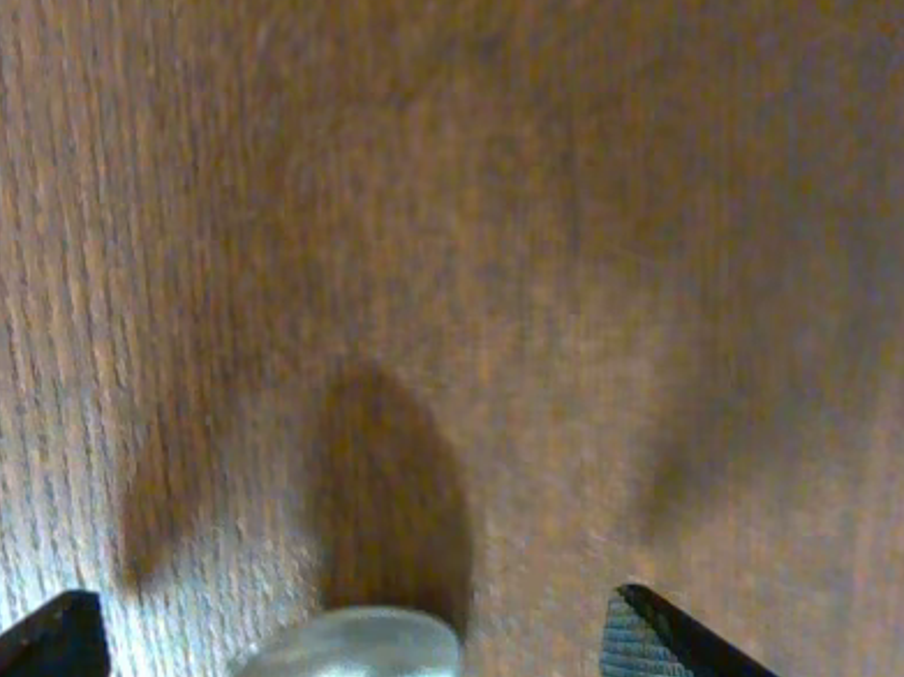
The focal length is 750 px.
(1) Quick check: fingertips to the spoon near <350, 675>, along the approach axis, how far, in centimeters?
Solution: Roughly 0.7 cm.
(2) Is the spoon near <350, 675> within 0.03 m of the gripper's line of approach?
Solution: Yes.
